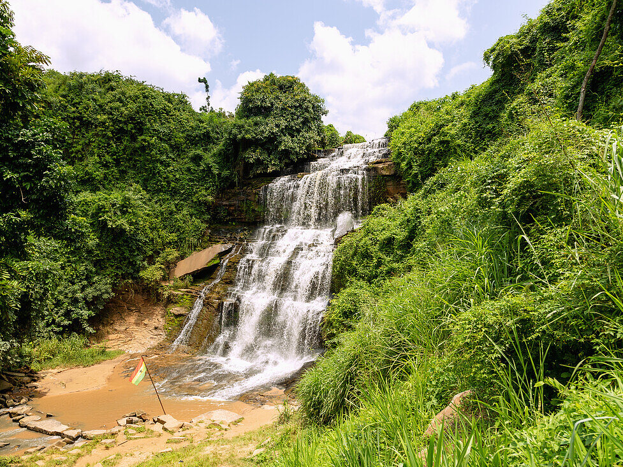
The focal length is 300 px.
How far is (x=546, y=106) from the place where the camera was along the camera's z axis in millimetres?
4977

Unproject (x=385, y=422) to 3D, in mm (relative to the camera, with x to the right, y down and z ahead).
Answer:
(626, 1613, 2617)

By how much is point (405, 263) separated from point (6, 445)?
351 inches

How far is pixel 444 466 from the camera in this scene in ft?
5.39

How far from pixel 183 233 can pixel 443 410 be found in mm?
15833

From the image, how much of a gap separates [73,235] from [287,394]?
6273 mm

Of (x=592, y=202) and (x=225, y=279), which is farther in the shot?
(x=225, y=279)

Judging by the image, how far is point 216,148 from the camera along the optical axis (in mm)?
18857

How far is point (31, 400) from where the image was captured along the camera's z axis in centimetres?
795

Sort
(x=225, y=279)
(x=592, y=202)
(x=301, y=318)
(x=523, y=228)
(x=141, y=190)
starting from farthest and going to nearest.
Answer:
(x=141, y=190) → (x=225, y=279) → (x=301, y=318) → (x=523, y=228) → (x=592, y=202)

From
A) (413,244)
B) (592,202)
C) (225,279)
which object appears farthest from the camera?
(225,279)

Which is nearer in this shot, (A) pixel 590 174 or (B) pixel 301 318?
(A) pixel 590 174

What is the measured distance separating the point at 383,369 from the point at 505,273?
189cm

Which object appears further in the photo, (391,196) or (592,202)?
(391,196)

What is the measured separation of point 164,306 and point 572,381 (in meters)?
14.7

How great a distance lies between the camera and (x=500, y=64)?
9.17m

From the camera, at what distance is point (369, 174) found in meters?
14.0

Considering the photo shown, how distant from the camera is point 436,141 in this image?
33.5 ft

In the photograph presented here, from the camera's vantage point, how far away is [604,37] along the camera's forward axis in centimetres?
415

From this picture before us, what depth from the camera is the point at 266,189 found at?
16.1 metres

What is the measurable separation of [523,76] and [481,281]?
8.06 metres

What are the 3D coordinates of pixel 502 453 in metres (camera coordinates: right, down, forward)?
(1.05, 1.22, 1.73)

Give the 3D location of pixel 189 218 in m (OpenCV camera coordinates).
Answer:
(-6.86, -0.86, 16.59)
